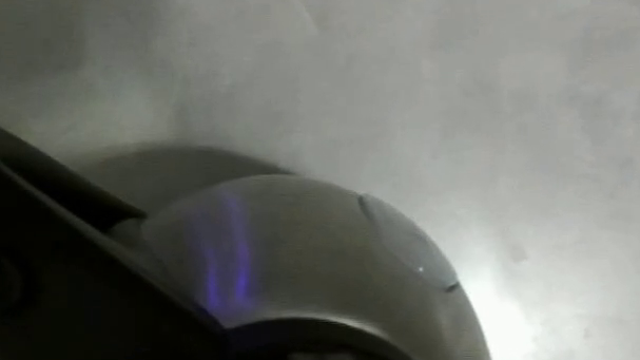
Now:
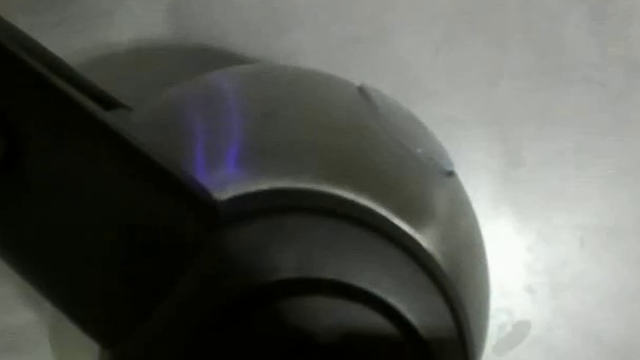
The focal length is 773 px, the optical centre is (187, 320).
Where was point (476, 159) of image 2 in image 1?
[477, 254]
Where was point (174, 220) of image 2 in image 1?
[188, 359]
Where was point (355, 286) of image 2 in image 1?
out of view
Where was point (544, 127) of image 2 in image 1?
[543, 221]
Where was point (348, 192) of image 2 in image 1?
[355, 326]
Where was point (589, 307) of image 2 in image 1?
out of view
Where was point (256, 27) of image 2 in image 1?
[260, 130]
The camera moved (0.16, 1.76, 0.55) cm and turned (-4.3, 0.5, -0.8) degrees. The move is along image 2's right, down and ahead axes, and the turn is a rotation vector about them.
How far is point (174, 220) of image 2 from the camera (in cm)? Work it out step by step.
Same point in image 1: (188, 359)
Lens distortion: small
Corrected for the turn = (188, 359) rotated by (4.3, -0.5, 0.8) degrees = (181, 301)
Shift in y = 301 - 220 = 81 px
Pixels from centre = 301 - 320 = -19 px
Depth = (focal length * move down - pixels from centre * move ahead) / shift = (773 * 1.76 - (-19) * 0.55) / 81 = (1360.48 - (-10.45)) / 81 = 1370.93 / 81 = 16.9 cm
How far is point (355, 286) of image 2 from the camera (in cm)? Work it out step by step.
Same point in image 1: out of view, so can't triangulate
Depth ≈ 16.5 cm
